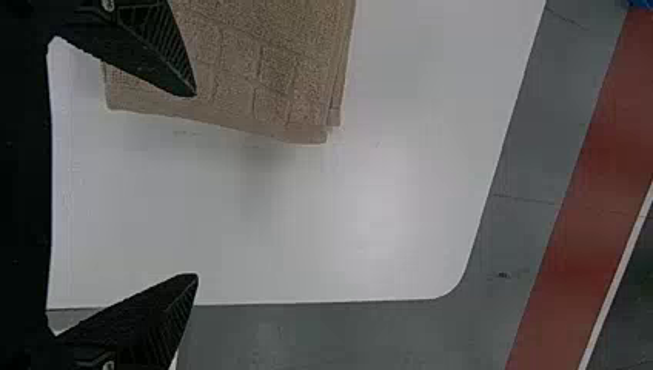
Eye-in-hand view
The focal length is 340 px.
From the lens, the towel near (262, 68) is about twenty-four centimetres away.
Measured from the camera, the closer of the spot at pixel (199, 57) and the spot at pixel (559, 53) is the spot at pixel (199, 57).
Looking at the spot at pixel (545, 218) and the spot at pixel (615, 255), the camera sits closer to the spot at pixel (545, 218).
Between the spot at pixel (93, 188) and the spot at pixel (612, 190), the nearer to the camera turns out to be the spot at pixel (93, 188).
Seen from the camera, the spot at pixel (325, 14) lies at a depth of twenty-five centimetres.
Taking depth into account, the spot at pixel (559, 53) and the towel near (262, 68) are one hundred seventy-five centimetres apart.
